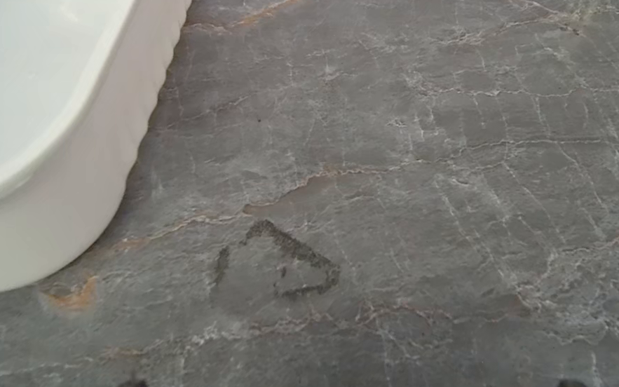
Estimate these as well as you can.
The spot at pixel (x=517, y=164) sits 0.210 m from the camera.
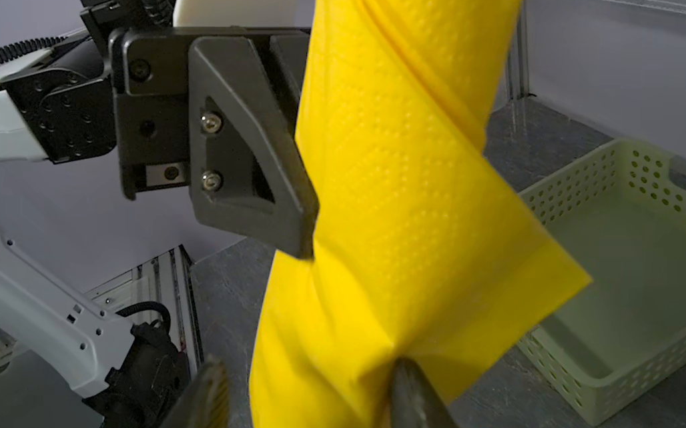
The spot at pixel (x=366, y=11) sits 0.070 m from the camera.
